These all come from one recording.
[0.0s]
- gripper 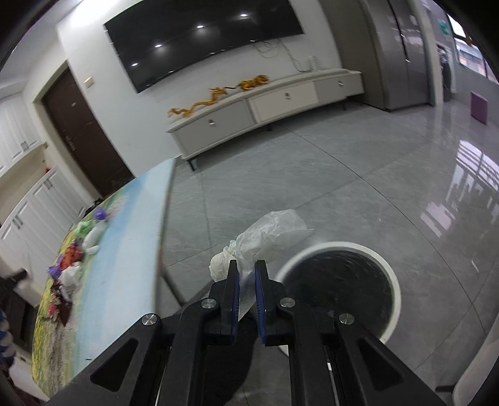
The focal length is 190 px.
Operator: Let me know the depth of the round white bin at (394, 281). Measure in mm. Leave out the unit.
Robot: 256
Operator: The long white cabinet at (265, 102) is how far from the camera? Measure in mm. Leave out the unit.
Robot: 1292
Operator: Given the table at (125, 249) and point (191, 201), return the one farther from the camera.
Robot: point (191, 201)
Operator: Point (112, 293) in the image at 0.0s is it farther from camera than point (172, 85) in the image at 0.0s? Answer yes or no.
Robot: no
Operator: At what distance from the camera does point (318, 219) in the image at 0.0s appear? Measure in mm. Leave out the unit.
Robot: 747
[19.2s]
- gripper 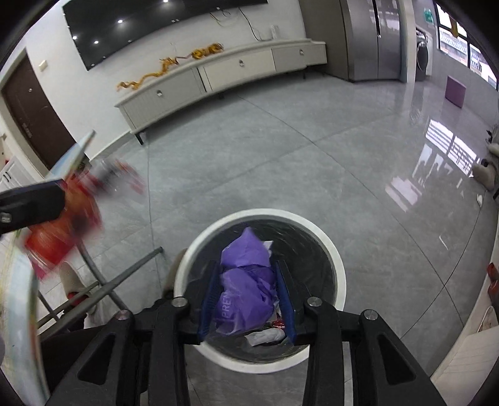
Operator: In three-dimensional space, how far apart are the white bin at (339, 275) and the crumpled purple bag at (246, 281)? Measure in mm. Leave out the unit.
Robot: 186
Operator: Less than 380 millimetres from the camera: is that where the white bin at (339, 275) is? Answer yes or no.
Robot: yes
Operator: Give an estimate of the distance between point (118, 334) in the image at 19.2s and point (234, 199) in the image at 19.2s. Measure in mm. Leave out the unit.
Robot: 664
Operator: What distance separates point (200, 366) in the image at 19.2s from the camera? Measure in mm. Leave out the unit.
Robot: 397
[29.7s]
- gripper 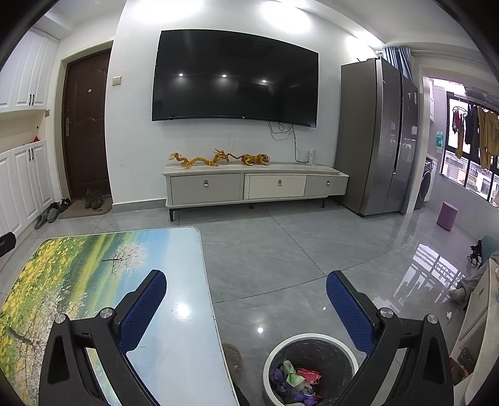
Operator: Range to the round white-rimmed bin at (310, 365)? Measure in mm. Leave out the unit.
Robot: 457
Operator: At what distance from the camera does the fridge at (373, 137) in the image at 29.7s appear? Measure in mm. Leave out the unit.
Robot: 1446
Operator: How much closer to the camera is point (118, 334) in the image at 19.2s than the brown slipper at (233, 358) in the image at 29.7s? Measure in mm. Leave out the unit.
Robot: 475
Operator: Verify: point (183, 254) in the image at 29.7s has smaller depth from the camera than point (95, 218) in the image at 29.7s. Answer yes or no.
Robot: yes
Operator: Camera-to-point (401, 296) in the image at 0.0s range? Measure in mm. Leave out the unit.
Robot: 415
